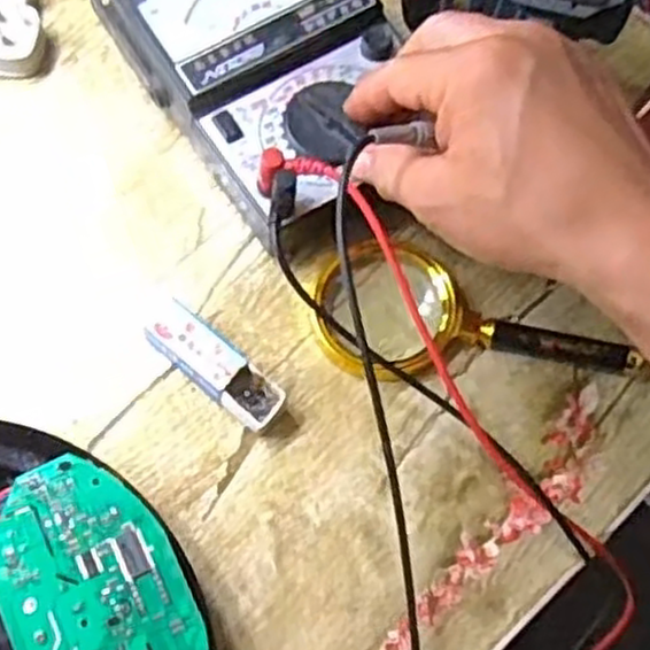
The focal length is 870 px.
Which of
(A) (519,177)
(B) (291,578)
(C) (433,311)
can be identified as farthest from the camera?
(C) (433,311)

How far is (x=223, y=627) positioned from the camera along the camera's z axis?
377 mm

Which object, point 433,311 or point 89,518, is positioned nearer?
point 89,518

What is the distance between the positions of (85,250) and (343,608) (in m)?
0.220

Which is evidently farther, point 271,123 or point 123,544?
point 271,123

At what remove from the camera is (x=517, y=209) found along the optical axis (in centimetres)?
33.1

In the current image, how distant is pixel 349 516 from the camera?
1.303 feet

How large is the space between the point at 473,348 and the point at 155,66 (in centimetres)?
21.0

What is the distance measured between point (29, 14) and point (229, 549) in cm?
30.1

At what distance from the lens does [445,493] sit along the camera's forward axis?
0.406m

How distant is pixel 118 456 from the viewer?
396 millimetres

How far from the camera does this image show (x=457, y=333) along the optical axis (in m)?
0.427

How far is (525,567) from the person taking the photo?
39.5cm

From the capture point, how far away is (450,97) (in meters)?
0.343

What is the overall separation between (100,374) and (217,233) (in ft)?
0.306

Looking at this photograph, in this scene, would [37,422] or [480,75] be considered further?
[37,422]

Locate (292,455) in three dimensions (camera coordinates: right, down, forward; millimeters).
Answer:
(-16, 61, 406)

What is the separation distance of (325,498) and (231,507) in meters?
0.043

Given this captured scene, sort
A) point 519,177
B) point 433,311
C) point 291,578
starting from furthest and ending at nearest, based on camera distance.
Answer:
point 433,311 > point 291,578 > point 519,177

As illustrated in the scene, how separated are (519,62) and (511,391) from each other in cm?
15.6

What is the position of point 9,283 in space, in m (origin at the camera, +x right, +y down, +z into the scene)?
(-0.164, -0.022, 0.438)

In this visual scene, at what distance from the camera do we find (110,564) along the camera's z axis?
342mm

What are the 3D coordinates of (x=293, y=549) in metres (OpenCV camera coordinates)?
(-0.015, 0.101, 0.389)
